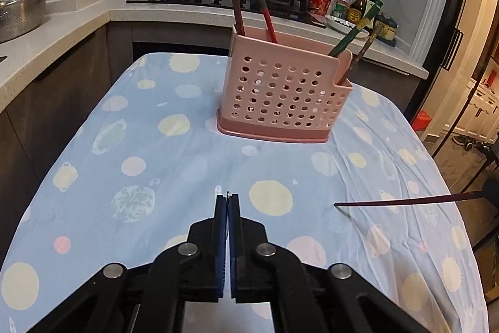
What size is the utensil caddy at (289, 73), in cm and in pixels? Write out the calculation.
Actual size ≈ 16.0 cm
Edges: (277, 141), (296, 36)
Size in pixels = √((296 − 277)² + (141 − 36)²) = 107 px
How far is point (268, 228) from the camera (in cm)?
25.0
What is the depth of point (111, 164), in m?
0.279
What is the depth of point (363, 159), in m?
0.365
